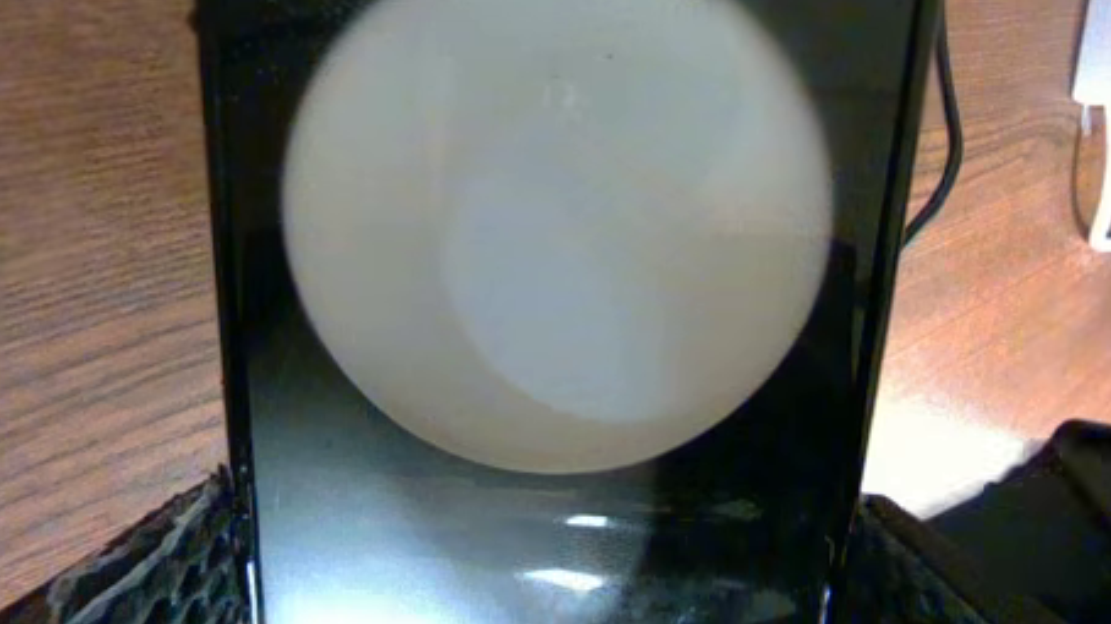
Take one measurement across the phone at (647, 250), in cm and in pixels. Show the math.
Physical span ≈ 7.4 cm
Edges: (216, 250), (896, 250)
Apparent span = 896 - 216 = 680 px
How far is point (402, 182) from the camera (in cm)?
8.3
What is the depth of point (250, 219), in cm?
8.5
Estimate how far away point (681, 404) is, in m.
0.09
